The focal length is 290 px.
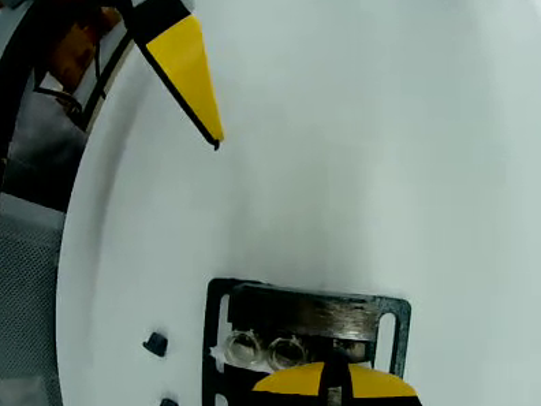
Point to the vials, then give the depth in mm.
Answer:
[243,349], 143 mm

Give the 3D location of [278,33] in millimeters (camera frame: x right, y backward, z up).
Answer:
(0, -258, 171)

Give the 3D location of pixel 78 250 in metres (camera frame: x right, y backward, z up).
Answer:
(-0.191, -0.237, -0.041)

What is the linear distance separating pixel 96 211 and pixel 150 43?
0.210m

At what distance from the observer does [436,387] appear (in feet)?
0.488

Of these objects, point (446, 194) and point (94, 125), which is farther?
point (94, 125)

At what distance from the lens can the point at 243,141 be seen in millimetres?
228

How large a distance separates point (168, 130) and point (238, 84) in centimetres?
7.4

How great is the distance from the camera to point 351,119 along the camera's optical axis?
21.6 cm

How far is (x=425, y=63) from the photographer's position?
0.220m

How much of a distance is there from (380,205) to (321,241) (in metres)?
0.049

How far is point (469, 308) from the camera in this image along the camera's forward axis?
160 millimetres

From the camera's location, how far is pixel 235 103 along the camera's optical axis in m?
0.241

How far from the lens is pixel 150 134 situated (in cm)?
25.1

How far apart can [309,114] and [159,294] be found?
184 mm

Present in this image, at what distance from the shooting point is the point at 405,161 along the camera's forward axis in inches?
7.82

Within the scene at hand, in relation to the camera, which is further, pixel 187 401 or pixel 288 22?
pixel 288 22

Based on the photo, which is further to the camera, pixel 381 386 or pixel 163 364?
pixel 163 364
